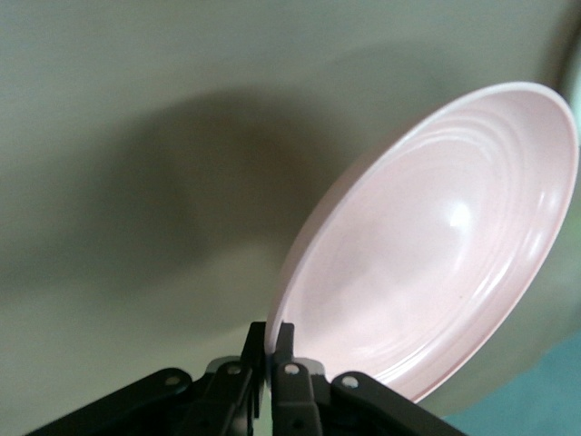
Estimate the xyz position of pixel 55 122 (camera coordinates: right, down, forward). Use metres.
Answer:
(-0.122, -0.051, 0.179)

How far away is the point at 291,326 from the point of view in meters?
0.156

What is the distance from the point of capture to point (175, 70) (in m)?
0.189

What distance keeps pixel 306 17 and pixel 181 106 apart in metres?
0.089

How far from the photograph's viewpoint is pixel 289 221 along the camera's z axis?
10.90 inches

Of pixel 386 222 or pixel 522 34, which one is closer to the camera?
pixel 386 222

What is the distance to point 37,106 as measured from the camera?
17.2cm

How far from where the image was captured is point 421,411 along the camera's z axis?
97 mm

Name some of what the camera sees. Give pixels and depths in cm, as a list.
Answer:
- pink plate [436, 246]: 20.1 cm

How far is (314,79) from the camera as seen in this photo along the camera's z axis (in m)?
0.224

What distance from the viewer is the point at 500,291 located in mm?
227

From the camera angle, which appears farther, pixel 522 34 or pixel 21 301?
pixel 522 34

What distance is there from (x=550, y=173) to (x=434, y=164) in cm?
7.0

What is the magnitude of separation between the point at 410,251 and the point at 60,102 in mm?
199

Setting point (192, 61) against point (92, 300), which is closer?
point (192, 61)

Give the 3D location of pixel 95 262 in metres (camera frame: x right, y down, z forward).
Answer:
(-0.129, 0.027, 0.228)

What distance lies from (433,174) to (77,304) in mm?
240

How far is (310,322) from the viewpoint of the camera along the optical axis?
0.583ft
